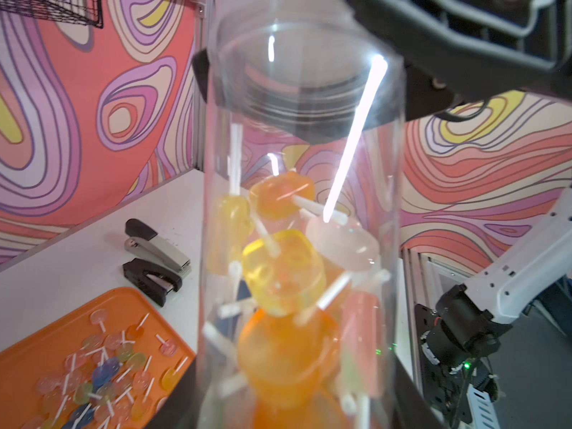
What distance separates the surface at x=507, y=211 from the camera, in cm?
61.5 cm.
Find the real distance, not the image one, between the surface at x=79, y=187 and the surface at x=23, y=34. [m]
0.262 m.
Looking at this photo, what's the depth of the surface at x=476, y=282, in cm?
38.0 cm.
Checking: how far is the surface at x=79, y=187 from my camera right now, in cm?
50.8 cm.
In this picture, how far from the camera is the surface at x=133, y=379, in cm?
32.0 cm.
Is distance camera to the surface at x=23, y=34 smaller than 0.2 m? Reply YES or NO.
NO.
